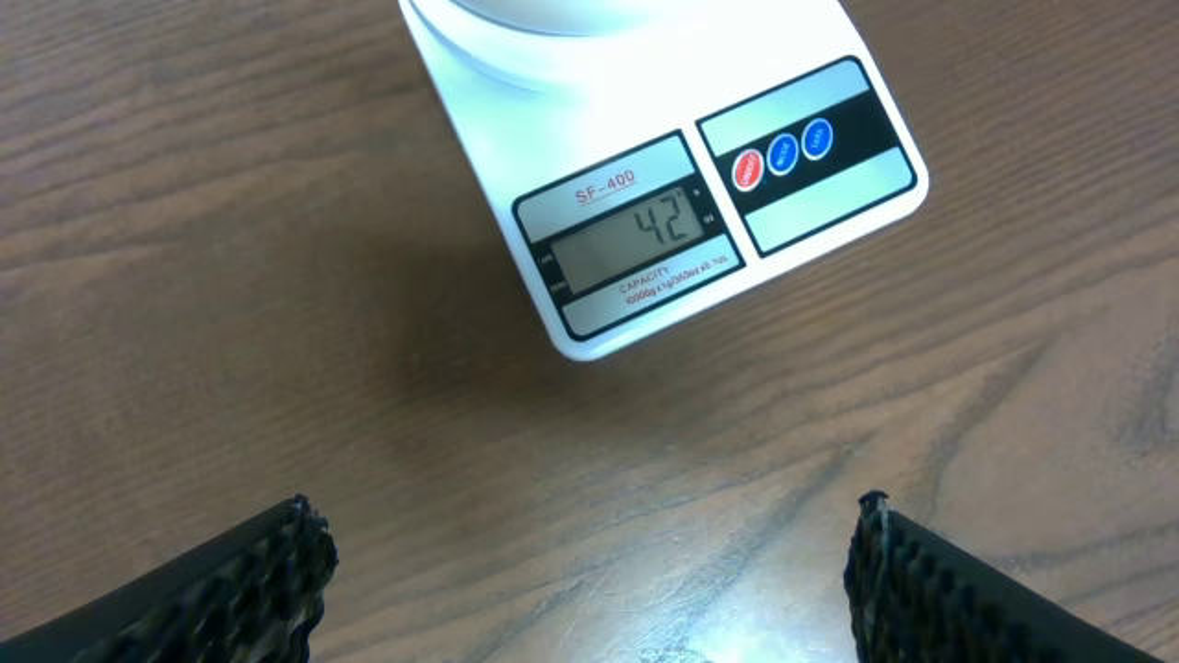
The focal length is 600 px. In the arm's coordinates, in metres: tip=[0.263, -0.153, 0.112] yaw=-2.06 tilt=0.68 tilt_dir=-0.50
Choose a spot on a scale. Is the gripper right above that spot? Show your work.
Scale: pixel (682, 129)
Spot straight below the gripper: (589, 502)
Error right in the picture ≈ 0.032 m
Error up in the picture ≈ 0.131 m
Picture right, in the arm's axes = (cos(yaw), sin(yaw)) = (cos(-2.06), sin(-2.06)) = (-0.470, -0.883)
Picture up, in the arm's axes = (-sin(yaw), cos(yaw)) = (0.883, -0.470)
Move = error right × picture right + error up × picture up = 0.032 × (-0.470, -0.883) + 0.131 × (0.883, -0.470) = (0.101, -0.090) m
Goal = tip + move = (0.263, -0.153) + (0.101, -0.090) = (0.364, -0.243) m
Length of the move = √(0.101² + (-0.090)²) = 0.135 m
Lined up (within 0.02 m)? 0.135 ≥ 0.02, so no
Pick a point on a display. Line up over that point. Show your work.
Display: pixel (653, 229)
Spot straight below the gripper: (589, 502)
Error right in the picture ≈ 0.021 m
Error up in the picture ≈ 0.094 m
Picture right, in the arm's axes = (cos(yaw), sin(yaw)) = (cos(-2.06), sin(-2.06)) = (-0.470, -0.883)
Picture up, in the arm's axes = (-sin(yaw), cos(yaw)) = (0.883, -0.470)
Move = error right × picture right + error up × picture up = 0.021 × (-0.470, -0.883) + 0.094 × (0.883, -0.470) = (0.073, -0.063) m
Goal = tip + move = (0.263, -0.153) + (0.073, -0.063) = (0.336, -0.216) m
Length of the move = √(0.073² + (-0.063)²) = 0.096 m
Lined up before moving (within 0.02 m)? 0.096 ≥ 0.02, so no
